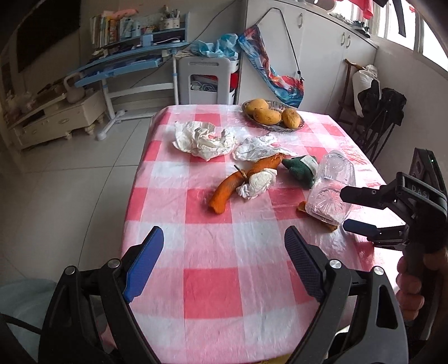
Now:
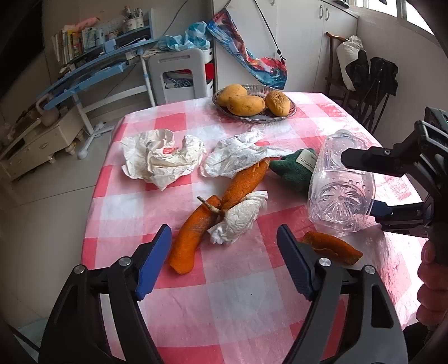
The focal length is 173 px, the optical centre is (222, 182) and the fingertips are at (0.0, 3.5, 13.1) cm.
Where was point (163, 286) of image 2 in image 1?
[200, 222]
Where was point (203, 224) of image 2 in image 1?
[235, 183]
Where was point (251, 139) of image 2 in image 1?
[269, 140]
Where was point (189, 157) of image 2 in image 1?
[226, 144]
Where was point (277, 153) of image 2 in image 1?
[287, 152]
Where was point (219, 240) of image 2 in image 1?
[244, 194]
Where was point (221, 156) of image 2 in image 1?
[248, 148]
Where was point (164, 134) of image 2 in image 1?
[207, 126]
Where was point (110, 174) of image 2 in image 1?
[159, 146]
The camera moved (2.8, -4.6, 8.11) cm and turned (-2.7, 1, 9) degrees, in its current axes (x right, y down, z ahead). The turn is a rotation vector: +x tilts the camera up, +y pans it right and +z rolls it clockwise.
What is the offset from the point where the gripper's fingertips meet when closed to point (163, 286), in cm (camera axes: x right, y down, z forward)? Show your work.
In image 1: (200, 222)
Lens distortion: too large to triangulate
Estimated depth ~ 12.0 cm
Right of the camera ~ -5.1 cm
Down from the camera ~ 8.8 cm
Offset = (right, down, depth) - fingertips = (-5.1, 8.8, 12.0) - (0.0, 3.5, 13.1) = (-5.1, 5.3, -1.1) cm
Between the fingers? no
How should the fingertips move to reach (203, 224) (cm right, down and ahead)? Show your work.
In image 1: (235, 183)
Lens distortion: small
Corrected for the turn = (235, 183) rotated by (2.7, -1, -9) degrees = (231, 173)
Shift in y = 173 - 224 = -51 px
Pixels from centre = 173 - 182 = -9 px
Depth = (focal length * move down - pixels from centre * move ahead) / shift = (173 * (-4.6) - (-9) * 8.11) / (-51) = (-795.8 - (-72.99)) / (-51) = -722.81 / (-51) = 14.2 cm
Right of the camera = (x - centre x) * depth / focal length = (203 - 222) * 14.2 / 173 = -1.6 cm
Down from the camera = (y - centre y) * depth / focal length = (224 - 182) * 14.2 / 173 = 3.4 cm
Offset = (right, down, depth) - fingertips = (-1.6, 3.4, 14.2) - (0.0, 3.5, 13.1) = (-1.6, -0.1, 1.1) cm
Between the fingers? maybe
